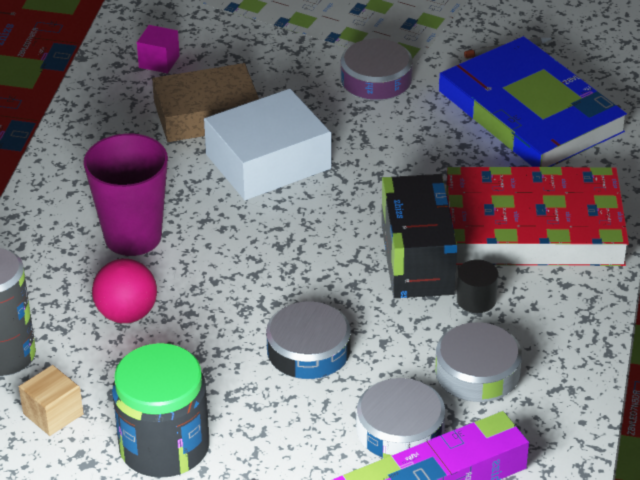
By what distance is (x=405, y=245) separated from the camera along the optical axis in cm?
195.1

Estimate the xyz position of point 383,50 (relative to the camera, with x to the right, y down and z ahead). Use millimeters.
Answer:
(75, -225, 2264)

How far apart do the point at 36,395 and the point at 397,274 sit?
0.395 meters

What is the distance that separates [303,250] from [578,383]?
34.1 centimetres

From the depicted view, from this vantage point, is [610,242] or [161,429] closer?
[161,429]

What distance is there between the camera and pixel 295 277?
202.0 centimetres

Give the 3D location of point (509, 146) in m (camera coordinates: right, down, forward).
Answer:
(0.217, -0.107, 2.178)

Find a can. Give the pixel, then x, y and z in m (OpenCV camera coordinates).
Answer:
[308, 340], at (-0.011, 0.100, 1.899)

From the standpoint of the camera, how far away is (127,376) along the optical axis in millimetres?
1768

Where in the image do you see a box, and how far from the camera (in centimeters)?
(199, 98), 219.4 centimeters

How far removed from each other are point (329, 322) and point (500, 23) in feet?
1.993

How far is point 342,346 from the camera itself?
1897 mm

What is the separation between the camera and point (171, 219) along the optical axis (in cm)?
209.1

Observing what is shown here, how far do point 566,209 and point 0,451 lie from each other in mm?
656

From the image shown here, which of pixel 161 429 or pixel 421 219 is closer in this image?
pixel 161 429

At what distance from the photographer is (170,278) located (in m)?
2.020

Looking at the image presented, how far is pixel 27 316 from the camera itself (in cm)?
188.6

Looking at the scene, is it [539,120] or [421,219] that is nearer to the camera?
[421,219]

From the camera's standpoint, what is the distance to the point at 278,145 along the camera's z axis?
2.101m
